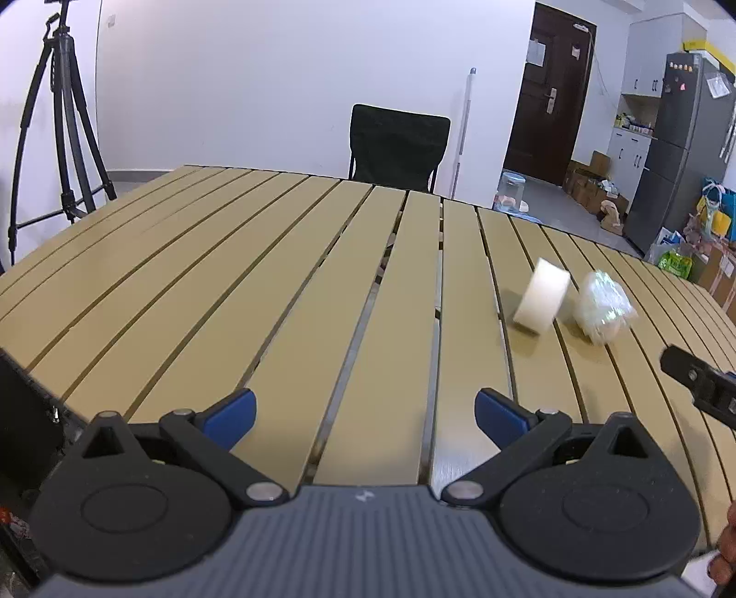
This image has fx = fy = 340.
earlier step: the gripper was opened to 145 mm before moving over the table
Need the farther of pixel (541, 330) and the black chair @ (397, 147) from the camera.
The black chair @ (397, 147)
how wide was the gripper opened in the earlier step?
145 mm
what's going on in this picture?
a black gripper with blue pads faces a slatted table holding a white block and a crumpled, see-through plastic item, with a chair, a door and a fridge in the room behind.
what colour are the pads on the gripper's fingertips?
they're blue.
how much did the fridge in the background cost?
i can't tell its price from a photo.
